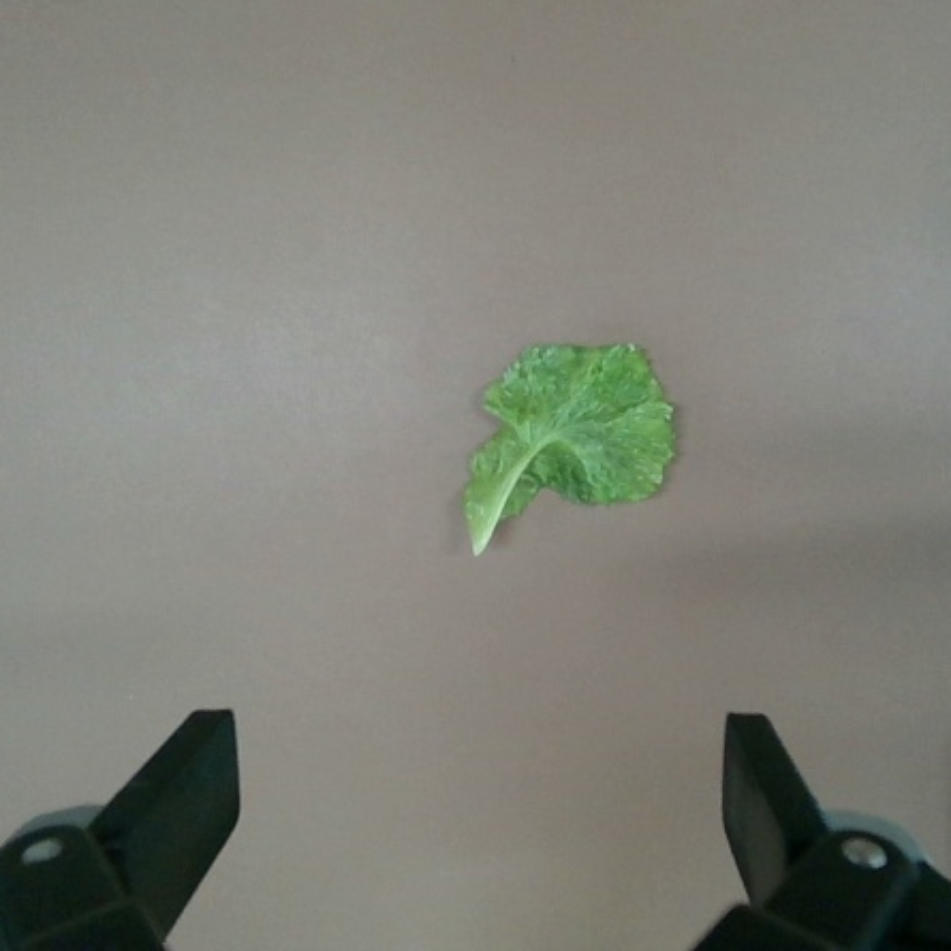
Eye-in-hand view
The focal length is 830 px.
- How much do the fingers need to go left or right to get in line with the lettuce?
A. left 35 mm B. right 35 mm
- B
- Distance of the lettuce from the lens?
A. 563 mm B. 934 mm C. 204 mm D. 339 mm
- A
